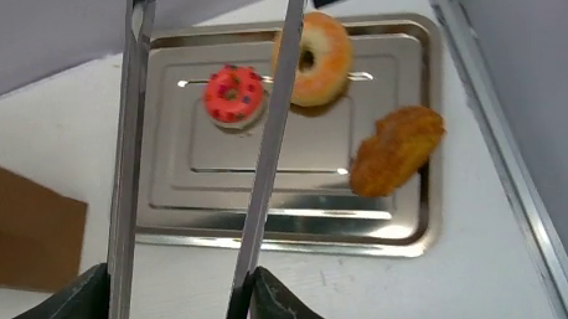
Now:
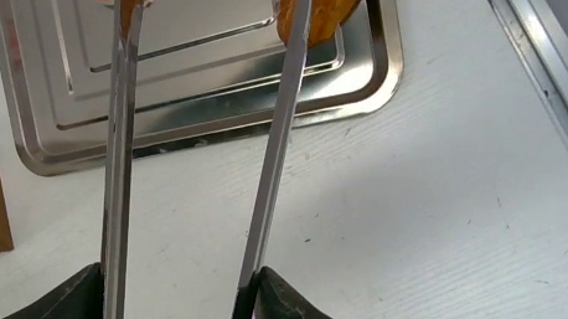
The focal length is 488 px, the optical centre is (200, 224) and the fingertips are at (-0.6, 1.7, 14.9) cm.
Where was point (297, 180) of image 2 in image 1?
[339, 296]
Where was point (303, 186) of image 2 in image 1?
[343, 302]
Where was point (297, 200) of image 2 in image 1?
[336, 312]
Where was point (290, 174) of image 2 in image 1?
[335, 290]
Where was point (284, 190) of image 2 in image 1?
[327, 301]
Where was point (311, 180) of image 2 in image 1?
[352, 299]
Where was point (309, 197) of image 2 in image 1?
[346, 312]
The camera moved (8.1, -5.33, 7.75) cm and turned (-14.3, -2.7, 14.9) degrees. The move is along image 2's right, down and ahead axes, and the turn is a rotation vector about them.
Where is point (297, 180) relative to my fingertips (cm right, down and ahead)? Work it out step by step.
In image 1: (339, 296)
Lens distortion: small
Without the rotation = (339, 296) rotated by (14.3, 2.7, -14.9) degrees = (363, 133)
Disparity in x = 363 - 297 = 66 px
Pixels from centre = 363 - 200 = 163 px
Depth = (focal length × move right - pixels from centre × move ahead) / disparity = (488 × 8.1 - 163 × 7.75) / 66 = (3952.8 - 1263.25) / 66 = 2689.55 / 66 = 40.8 cm
Right of the camera = (x - centre x) × depth / focal length = (297 - 200) × 40.8 / 488 = 8.1 cm
Down from the camera = (y - centre y) × depth / focal length = (180 - 224) × 40.8 / 488 = -3.7 cm
Offset = (right, down, depth) - fingertips = (8.1, -3.7, 40.8) - (-0.6, 1.7, 14.9) = (8.7, -5.4, 25.9) cm
Is that point where the fingertips would close? no
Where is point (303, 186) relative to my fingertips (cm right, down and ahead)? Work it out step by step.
In image 1: (343, 302)
Lens distortion: small
Without the rotation = (343, 302) rotated by (14.3, 2.7, -14.9) degrees = (368, 138)
Disparity in x = 368 - 303 = 65 px
Pixels from centre = 368 - 200 = 168 px
Depth = (focal length × move right - pixels from centre × move ahead) / disparity = (488 × 8.1 - 168 × 7.75) / 65 = (3952.8 - 1302) / 65 = 2650.8 / 65 = 40.8 cm
Right of the camera = (x - centre x) × depth / focal length = (303 - 200) × 40.8 / 488 = 8.6 cm
Down from the camera = (y - centre y) × depth / focal length = (186 - 224) × 40.8 / 488 = -3.2 cm
Offset = (right, down, depth) - fingertips = (8.6, -3.2, 40.8) - (-0.6, 1.7, 14.9) = (9.2, -4.9, 25.9) cm
Is that point where the fingertips would close? no
